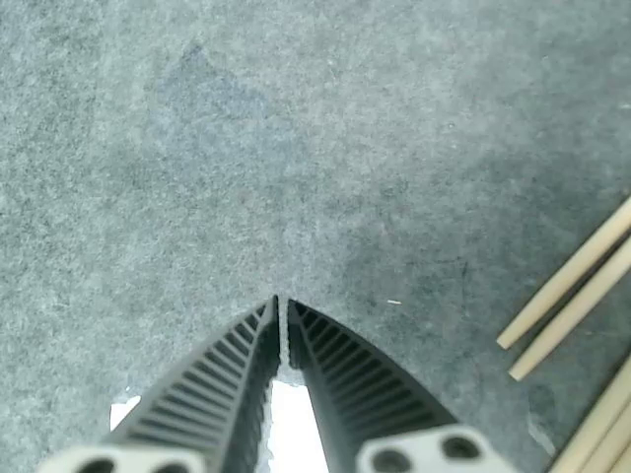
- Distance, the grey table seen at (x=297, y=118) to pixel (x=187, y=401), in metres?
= 0.116
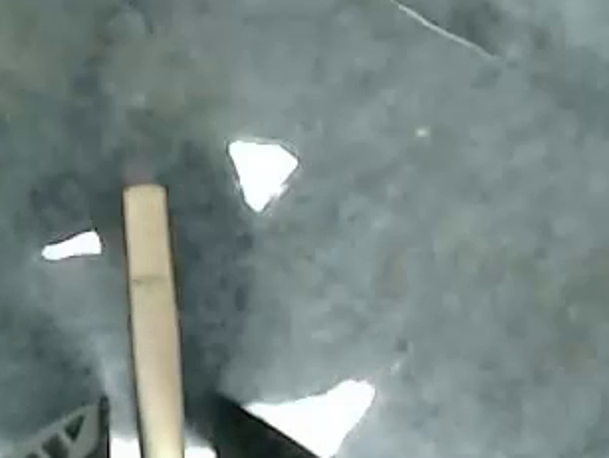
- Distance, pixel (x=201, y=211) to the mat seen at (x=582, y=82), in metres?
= 0.046
